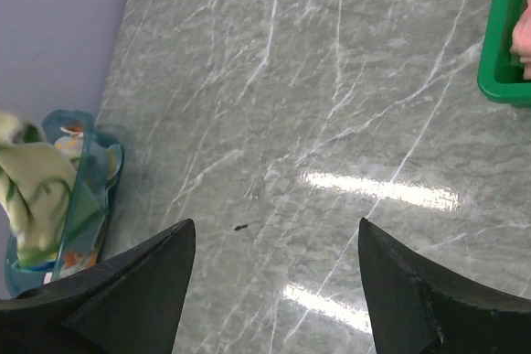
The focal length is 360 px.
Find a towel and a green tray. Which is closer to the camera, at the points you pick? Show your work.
Towel: at (31, 176), depth ≈ 53.4 cm
Green tray: at (501, 80), depth ≈ 26.7 cm
Compare the depths: 26.7 < 53.4
Answer: green tray
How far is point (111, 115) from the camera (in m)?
0.739
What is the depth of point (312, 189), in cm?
41.2
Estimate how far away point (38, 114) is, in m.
0.742
